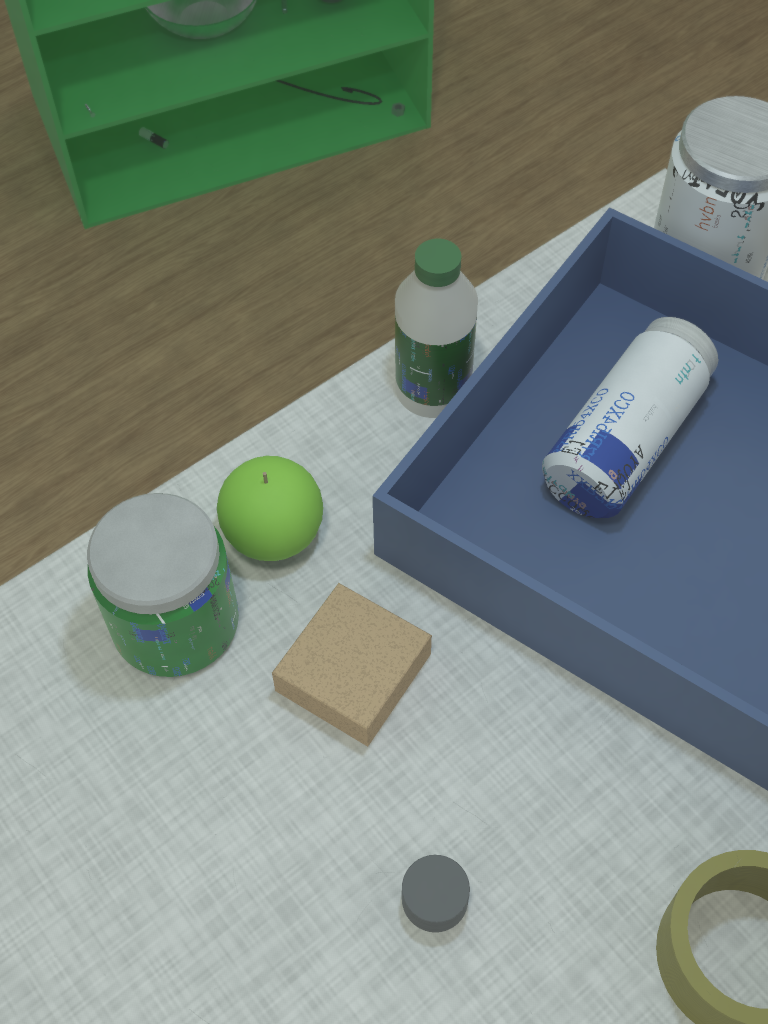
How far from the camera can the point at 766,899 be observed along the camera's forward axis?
77.6 centimetres

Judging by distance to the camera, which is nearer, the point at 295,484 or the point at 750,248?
the point at 295,484

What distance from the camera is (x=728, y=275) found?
93.4 centimetres

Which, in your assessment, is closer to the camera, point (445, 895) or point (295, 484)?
point (445, 895)

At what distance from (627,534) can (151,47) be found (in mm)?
1340

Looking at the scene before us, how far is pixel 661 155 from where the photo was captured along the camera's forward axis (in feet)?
6.767

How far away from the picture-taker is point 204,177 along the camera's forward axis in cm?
203.7

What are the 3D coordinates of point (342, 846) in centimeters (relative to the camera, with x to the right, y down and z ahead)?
(-2.5, 20.1, 79.6)

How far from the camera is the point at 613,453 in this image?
867mm

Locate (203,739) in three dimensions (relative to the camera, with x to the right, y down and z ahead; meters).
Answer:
(-0.113, 0.143, 0.832)

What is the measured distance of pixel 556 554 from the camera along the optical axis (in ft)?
2.939

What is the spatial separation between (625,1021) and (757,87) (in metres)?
1.765

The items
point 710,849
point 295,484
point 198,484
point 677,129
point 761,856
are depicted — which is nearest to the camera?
point 761,856

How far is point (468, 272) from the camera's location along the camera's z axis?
194.2 centimetres

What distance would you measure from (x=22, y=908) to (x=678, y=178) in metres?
0.641

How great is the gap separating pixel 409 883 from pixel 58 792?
0.738ft

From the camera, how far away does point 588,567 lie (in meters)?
0.890
